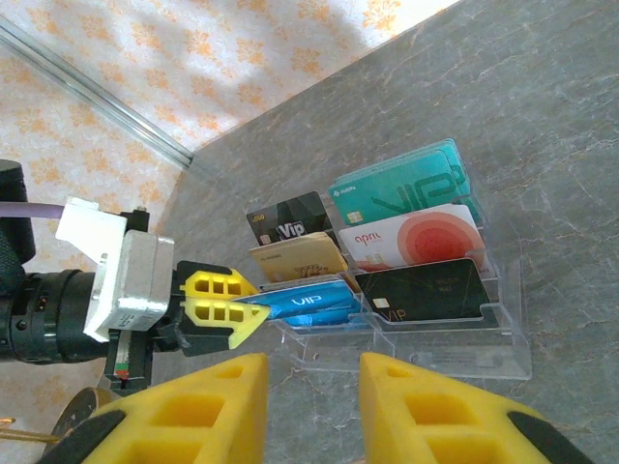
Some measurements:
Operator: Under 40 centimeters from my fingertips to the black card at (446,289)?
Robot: Yes
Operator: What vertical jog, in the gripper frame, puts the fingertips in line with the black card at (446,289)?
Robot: Down: 6.9 centimeters
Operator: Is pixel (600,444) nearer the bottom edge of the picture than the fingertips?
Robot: Yes
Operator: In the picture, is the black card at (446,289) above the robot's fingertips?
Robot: Yes
